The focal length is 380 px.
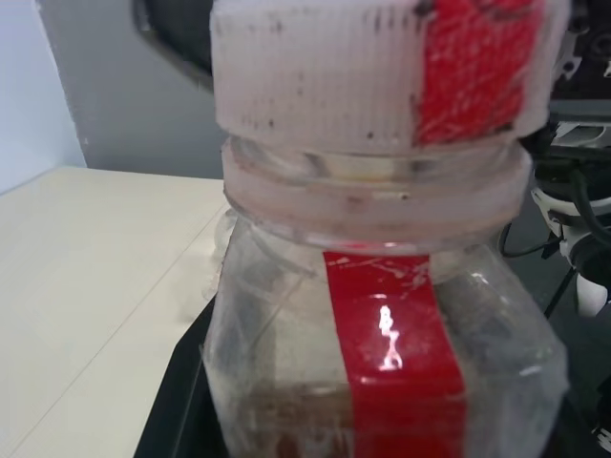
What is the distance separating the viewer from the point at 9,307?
389 mm

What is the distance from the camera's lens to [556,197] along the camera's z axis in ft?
0.867

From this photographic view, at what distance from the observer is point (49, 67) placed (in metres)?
0.733

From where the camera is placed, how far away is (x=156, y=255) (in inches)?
18.55

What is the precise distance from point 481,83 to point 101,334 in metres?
0.387

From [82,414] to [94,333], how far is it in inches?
3.57

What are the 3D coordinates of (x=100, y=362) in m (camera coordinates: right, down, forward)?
(-0.179, 0.116, 0.324)

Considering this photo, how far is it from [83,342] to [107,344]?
2.4 cm

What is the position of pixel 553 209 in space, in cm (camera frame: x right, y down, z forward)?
(18.3, -1.5, 27.6)

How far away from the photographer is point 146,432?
61mm

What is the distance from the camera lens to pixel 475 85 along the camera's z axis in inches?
2.44

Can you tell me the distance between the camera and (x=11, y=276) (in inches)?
17.27

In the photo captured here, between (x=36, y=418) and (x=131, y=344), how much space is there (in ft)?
0.277

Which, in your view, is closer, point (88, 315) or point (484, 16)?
point (484, 16)

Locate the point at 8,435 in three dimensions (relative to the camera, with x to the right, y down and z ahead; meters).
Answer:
(-0.214, 0.148, 0.266)

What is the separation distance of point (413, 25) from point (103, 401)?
335 mm

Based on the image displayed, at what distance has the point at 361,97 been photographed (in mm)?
61

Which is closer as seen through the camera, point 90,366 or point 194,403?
point 194,403

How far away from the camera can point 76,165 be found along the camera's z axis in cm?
81.5

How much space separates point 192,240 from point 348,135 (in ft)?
1.513

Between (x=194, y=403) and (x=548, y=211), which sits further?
(x=548, y=211)
